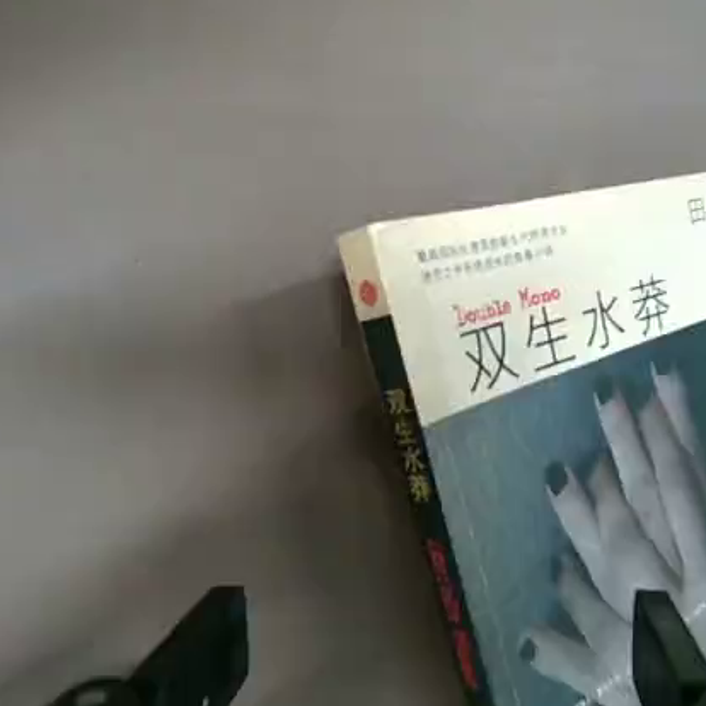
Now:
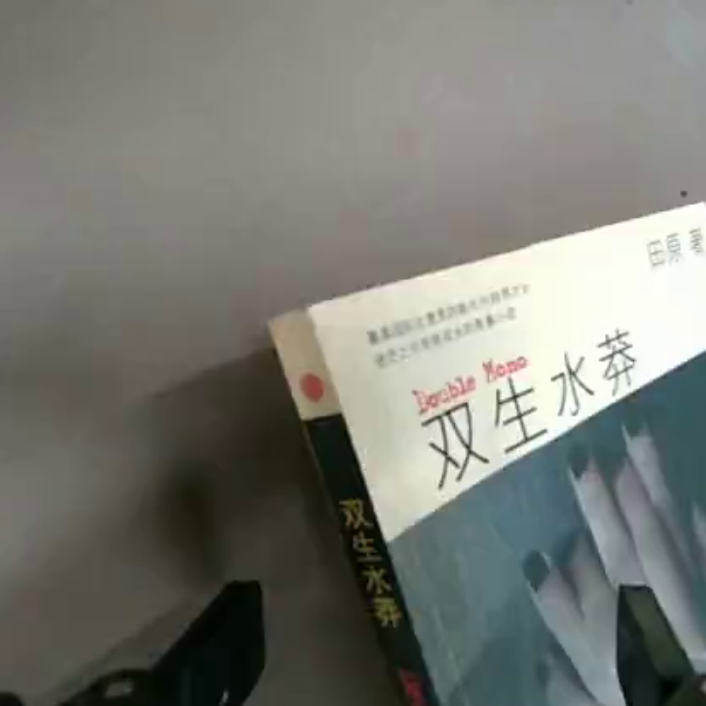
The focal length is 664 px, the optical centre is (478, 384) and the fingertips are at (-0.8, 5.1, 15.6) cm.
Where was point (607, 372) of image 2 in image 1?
[639, 314]
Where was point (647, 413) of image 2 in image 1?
[677, 356]
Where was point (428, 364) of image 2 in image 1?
[469, 285]
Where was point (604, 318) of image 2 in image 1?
[639, 264]
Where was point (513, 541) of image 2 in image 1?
[536, 449]
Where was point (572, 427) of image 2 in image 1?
[600, 358]
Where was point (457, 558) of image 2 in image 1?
[484, 454]
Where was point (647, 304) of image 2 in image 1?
[684, 255]
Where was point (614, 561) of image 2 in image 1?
[633, 484]
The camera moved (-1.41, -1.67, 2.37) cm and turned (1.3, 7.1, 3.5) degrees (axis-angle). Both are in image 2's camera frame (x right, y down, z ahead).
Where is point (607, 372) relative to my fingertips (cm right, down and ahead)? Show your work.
Same point in image 1: (639, 314)
Lens distortion: small
With the camera's turn undone = (639, 314) rotated by (-1.3, -7.1, -3.5) degrees = (550, 324)
Shift in x = 550 − 607 = -57 px
Pixels from centre = 550 − 478 = 72 px
Depth = (focal length × move right − pixels from centre × move ahead) / shift = (664 × (-1.41) − 72 × 2.37) / (-57) = (-936.24 − 170.64) / (-57) = -1106.88 / (-57) = 19.4 cm
Right of the camera = (x − centre x) × depth / focal length = (607 − 478) × 19.4 / 664 = 3.8 cm
Down from the camera = (y − centre y) × depth / focal length = (372 − 384) × 19.4 / 664 = -0.4 cm
From the fingertips = (right, down, depth) − fingertips = (3.8, -0.4, 19.4) − (-0.8, 5.1, 15.6) = (4.6, -5.5, 3.8) cm
Between the fingers? no
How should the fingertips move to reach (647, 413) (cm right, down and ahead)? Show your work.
Same point in image 1: (677, 356)
Lens distortion: small
With the camera's turn undone = (677, 356) rotated by (-1.3, -7.1, -3.5) degrees = (588, 362)
Shift in x = 588 − 647 = -59 px
Pixels from centre = 588 − 478 = 110 px
Depth = (focal length × move right − pixels from centre × move ahead) / shift = (664 × (-1.41) − 110 × 2.37) / (-59) = (-936.24 − 260.7) / (-59) = -1196.94 / (-59) = 20.3 cm
Right of the camera = (x − centre x) × depth / focal length = (647 − 478) × 20.3 / 664 = 5.2 cm
Down from the camera = (y − centre y) × depth / focal length = (413 − 384) × 20.3 / 664 = 0.9 cm
From the fingertips = (right, down, depth) − fingertips = (5.2, 0.9, 20.3) − (-0.8, 5.1, 15.6) = (6.0, -4.2, 4.7) cm
Between the fingers? no
